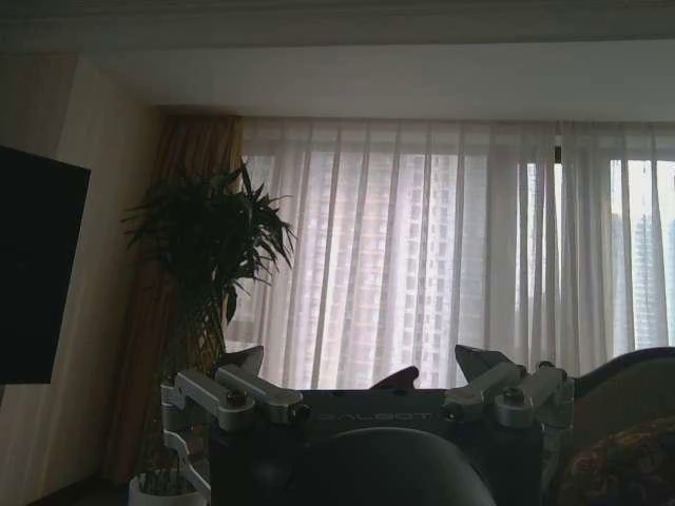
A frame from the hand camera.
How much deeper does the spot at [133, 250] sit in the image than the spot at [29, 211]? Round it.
~0.7 metres.
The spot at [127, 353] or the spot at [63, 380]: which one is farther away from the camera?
The spot at [127, 353].
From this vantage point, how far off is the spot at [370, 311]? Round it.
~2.4 metres.
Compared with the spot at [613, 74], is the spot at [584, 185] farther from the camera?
Yep.
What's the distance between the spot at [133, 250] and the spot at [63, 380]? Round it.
~0.8 metres.
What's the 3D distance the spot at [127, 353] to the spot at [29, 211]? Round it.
~1.0 metres.
